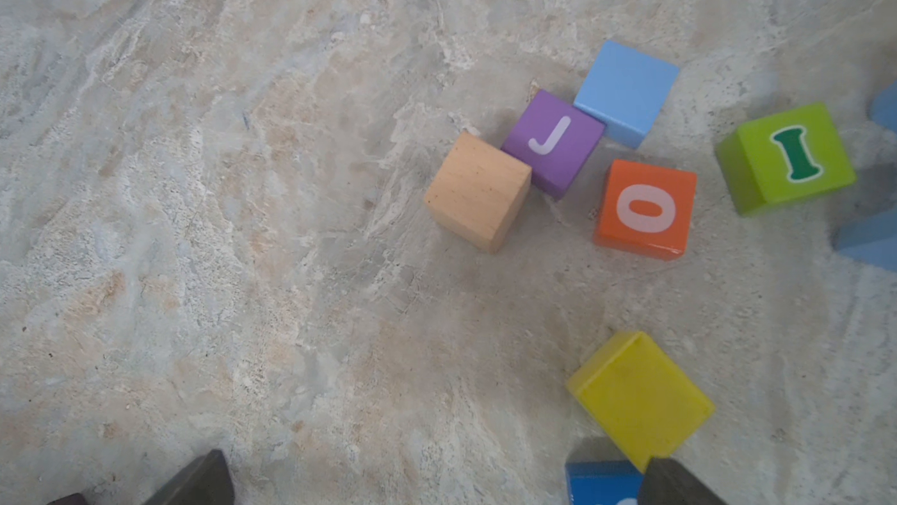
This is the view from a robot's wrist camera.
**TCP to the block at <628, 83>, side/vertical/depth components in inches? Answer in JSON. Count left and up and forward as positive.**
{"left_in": -3.0, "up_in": 2.4, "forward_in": 4.5}

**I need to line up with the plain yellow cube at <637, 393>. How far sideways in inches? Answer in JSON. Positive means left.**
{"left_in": -2.5}

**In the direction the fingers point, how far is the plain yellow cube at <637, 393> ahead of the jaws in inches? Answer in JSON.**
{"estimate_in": 1.5}

